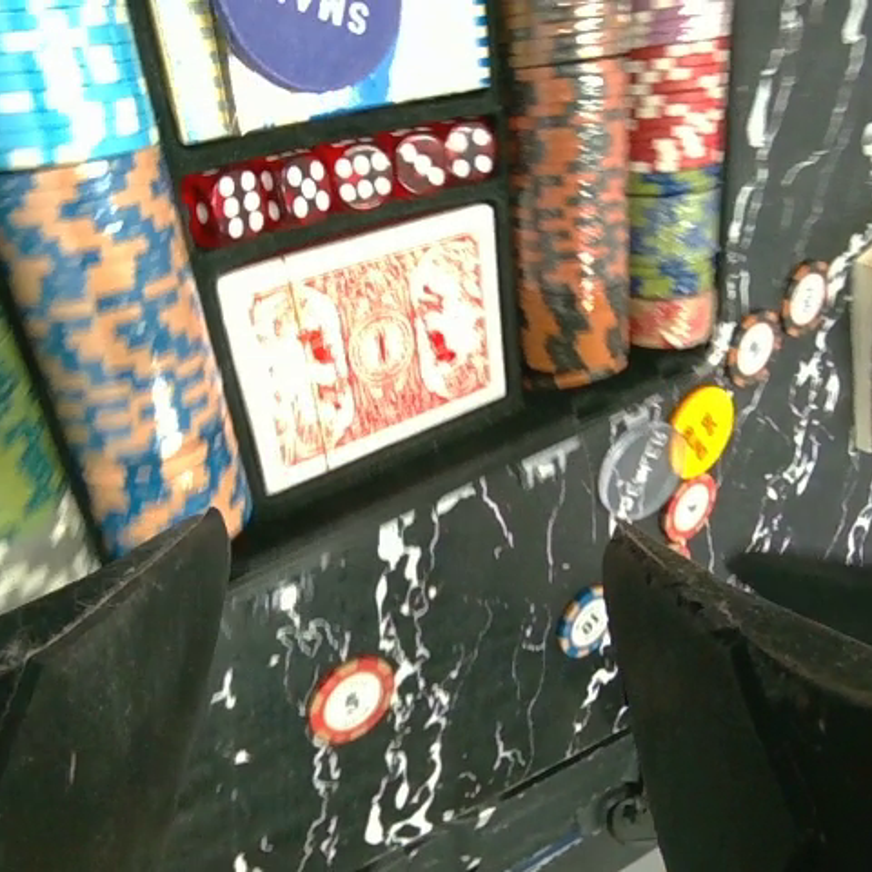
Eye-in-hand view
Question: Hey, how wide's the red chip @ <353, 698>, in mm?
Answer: 40 millimetres

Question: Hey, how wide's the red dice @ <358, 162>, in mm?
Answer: 17 millimetres

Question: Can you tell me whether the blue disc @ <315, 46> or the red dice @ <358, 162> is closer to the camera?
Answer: the blue disc

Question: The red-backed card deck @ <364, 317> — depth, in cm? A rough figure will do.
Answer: 23 centimetres

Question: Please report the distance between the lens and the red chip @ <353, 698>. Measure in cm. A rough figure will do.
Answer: 32 centimetres

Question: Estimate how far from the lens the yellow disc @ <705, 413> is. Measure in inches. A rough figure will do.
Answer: 15 inches

